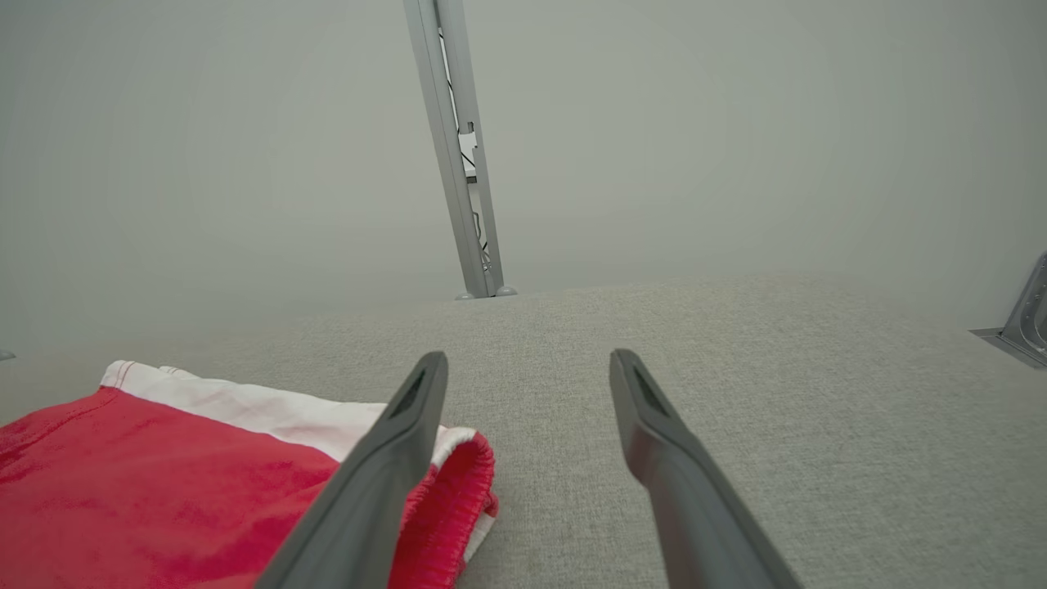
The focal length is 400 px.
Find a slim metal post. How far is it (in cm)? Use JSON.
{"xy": [458, 164], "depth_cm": 60.6}
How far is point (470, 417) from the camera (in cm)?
23.6
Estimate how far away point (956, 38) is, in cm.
50.6
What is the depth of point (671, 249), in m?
0.668
